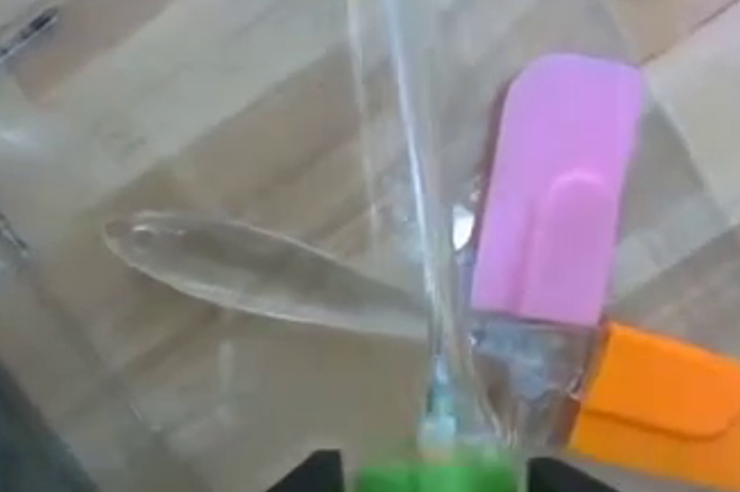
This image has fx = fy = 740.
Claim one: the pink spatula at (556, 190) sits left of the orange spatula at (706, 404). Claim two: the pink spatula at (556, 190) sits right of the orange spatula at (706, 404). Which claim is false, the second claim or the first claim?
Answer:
the second claim
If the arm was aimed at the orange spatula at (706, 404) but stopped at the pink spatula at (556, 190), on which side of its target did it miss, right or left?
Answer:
left
